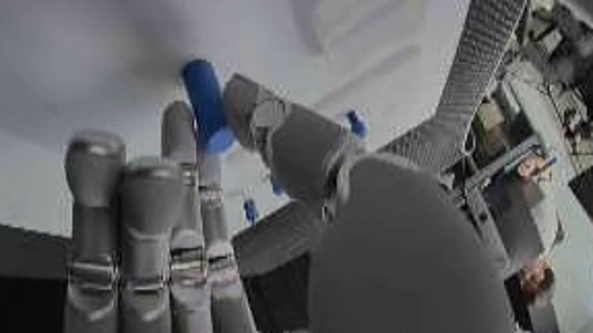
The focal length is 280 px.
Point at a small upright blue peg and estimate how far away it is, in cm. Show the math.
Location: (205, 102)
Endpoints: (195, 61), (219, 151)
Apparent span = sqrt((219 - 195)^2 + (151 - 61)^2) = 93 px
Actual span ≈ 4.1 cm
Depth = focal length * actual span / apparent span = 280 * 4.1 / 93 = 12.3 cm
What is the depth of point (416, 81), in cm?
23.3
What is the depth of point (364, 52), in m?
0.177
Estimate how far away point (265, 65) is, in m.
0.161
